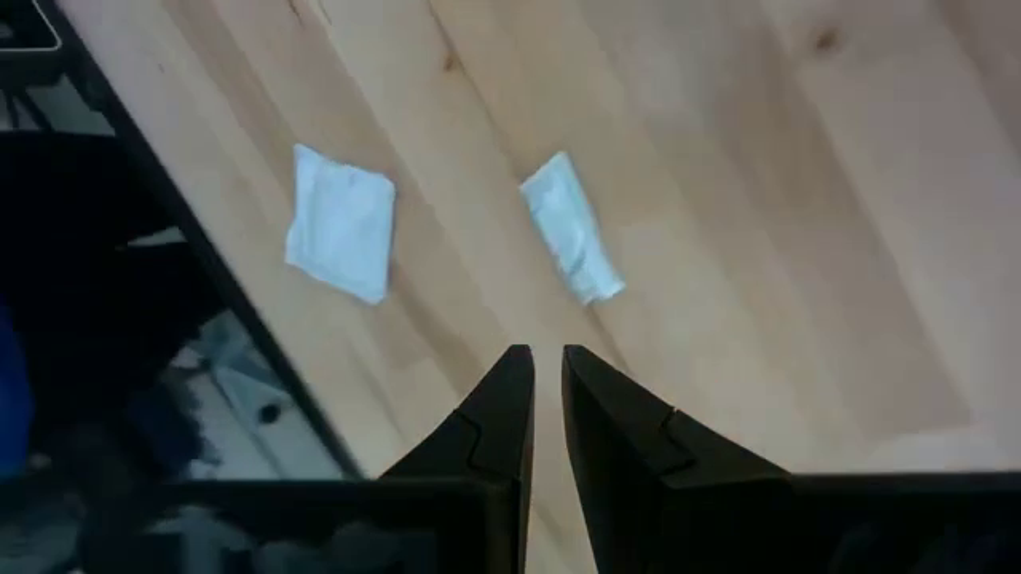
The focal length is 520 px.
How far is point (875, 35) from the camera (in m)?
0.136
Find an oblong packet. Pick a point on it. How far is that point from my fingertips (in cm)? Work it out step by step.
Where the fingertips would meet: at (557, 374), depth ≈ 10.9 cm
Oblong packet: at (570, 247), depth ≈ 19.2 cm
Ahead = object depth - fingertip depth = 19.2 - 10.9 = 8.3 cm
Right of the fingertips ≈ 1.3 cm
Down from the fingertips ≈ -3.2 cm
Total distance = √(ahead² + right² + down²) = √(8.3² + 1.3² + (-3.2)²) = 9.0 cm
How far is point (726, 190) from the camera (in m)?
0.165
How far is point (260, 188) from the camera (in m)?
0.257
